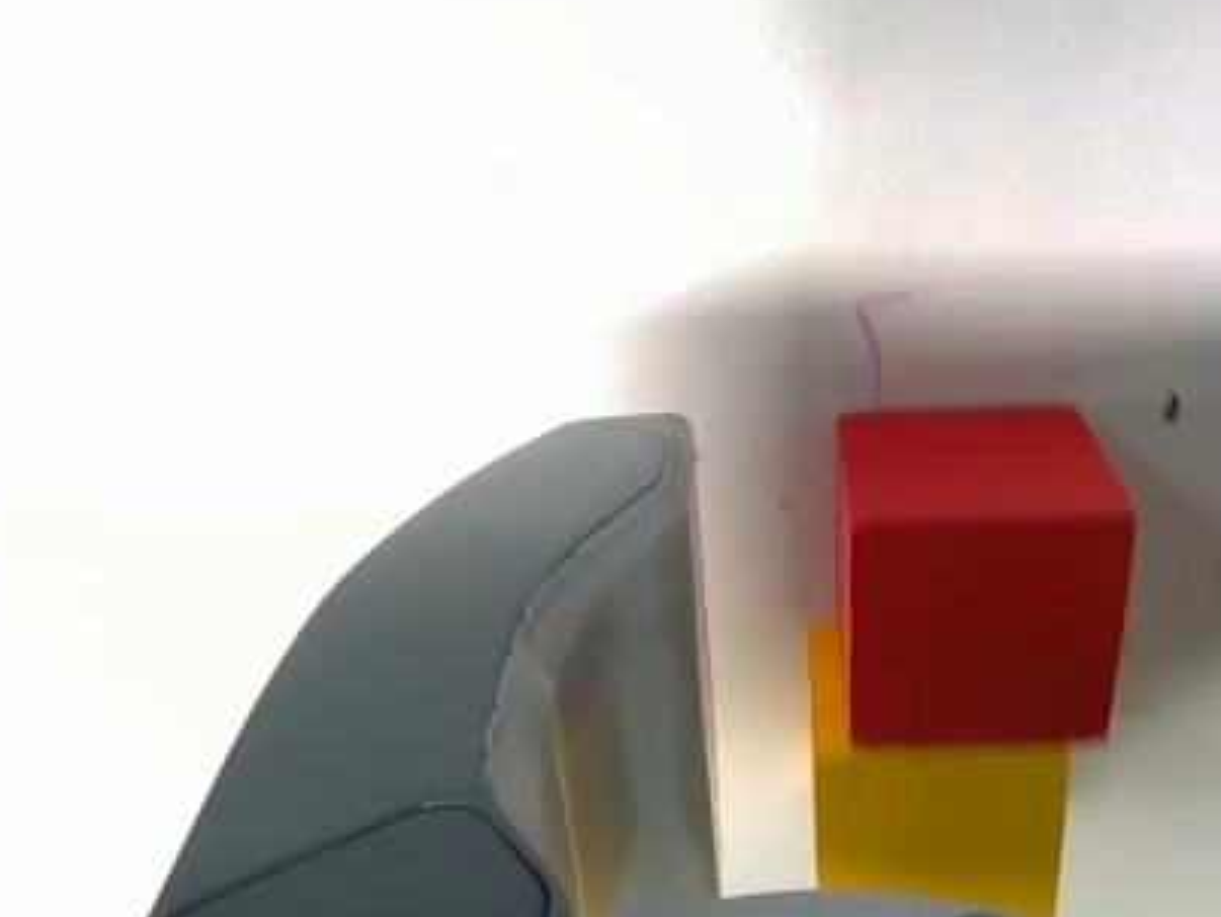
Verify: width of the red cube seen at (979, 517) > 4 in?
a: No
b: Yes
a
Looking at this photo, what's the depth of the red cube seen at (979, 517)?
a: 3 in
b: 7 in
b
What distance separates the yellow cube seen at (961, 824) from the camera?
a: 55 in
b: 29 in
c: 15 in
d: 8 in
d
